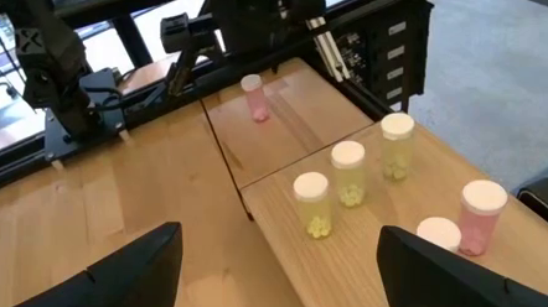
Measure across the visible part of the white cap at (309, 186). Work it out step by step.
Real size ≈ 2.7 cm
Edges: (293, 186), (327, 186)
Size in pixels = 327 - 293 = 34 px
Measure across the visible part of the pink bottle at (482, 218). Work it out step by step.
Real size ≈ 2.5 cm
Edges: (461, 210), (495, 224)
Size in pixels = √((495 - 461)² + (224 - 210)²) = 37 px
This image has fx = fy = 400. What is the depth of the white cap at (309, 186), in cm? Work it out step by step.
Distance = focal length · real size / size in pixels = 400 · 2.7 / 34 = 31.8 cm
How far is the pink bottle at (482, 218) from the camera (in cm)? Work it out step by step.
Distance = focal length · real size / size in pixels = 400 · 2.5 / 37 = 27.0 cm
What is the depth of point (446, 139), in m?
1.59
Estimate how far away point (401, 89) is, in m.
0.77
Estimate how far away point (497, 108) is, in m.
1.64
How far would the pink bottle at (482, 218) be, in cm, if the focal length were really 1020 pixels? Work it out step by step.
Distance = focal length · real size / size in pixels = 1020 · 2.5 / 37 = 68.9 cm
